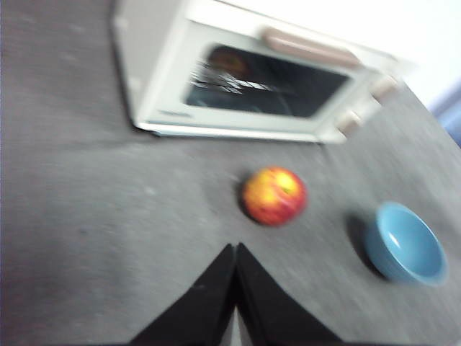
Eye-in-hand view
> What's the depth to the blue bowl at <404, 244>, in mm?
516 mm
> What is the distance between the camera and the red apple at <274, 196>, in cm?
39 cm
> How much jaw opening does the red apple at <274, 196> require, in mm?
79 mm
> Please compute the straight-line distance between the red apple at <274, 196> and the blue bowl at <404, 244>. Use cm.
27 cm
